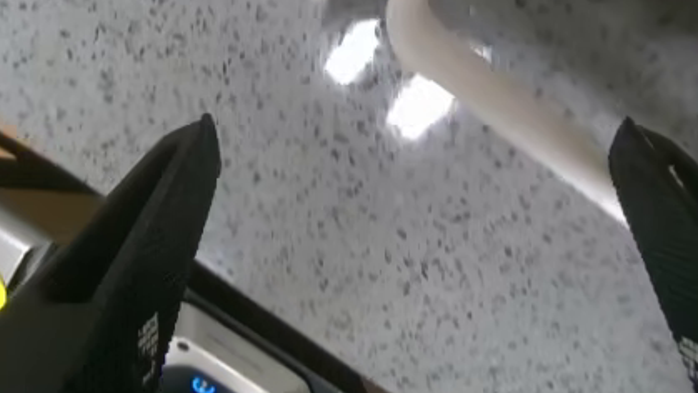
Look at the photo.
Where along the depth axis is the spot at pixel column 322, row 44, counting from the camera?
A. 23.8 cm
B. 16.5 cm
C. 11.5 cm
B. 16.5 cm

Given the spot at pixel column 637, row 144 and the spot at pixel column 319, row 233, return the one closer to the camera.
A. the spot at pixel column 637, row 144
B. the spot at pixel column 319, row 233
A. the spot at pixel column 637, row 144

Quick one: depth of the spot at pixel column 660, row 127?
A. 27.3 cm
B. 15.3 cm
B. 15.3 cm

